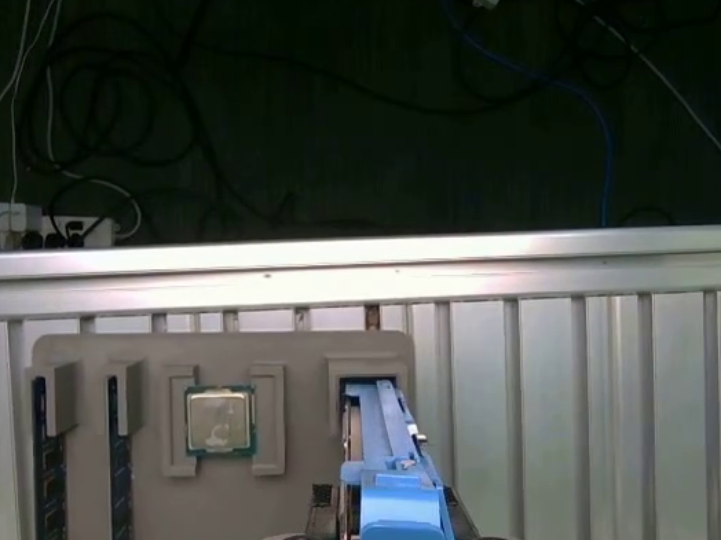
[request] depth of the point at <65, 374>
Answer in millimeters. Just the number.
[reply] 277
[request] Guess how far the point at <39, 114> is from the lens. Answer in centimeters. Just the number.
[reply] 112.6
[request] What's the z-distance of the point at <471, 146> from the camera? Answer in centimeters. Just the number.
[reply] 117.2
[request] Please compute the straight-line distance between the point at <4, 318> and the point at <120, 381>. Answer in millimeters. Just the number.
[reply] 87
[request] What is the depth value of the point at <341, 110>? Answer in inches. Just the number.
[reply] 45.5
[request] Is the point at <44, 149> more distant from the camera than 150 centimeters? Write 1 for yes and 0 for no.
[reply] 0
